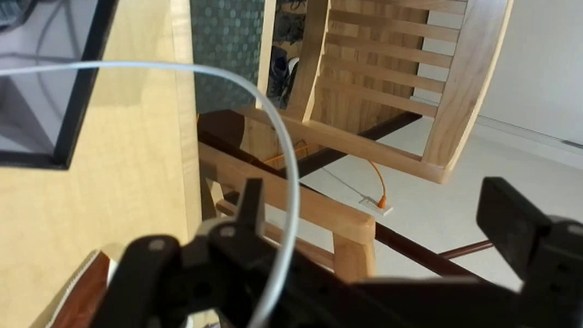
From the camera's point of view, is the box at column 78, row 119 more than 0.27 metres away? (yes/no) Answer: no
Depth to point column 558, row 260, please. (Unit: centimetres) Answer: Maybe 9 centimetres.
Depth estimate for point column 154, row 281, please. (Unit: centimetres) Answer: 9 centimetres.
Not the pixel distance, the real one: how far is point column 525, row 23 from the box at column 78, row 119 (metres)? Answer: Best guess: 2.63 metres.
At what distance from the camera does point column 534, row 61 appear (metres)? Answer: Its depth is about 2.28 metres.
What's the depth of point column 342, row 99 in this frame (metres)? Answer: The camera is 1.95 metres from point column 342, row 99.
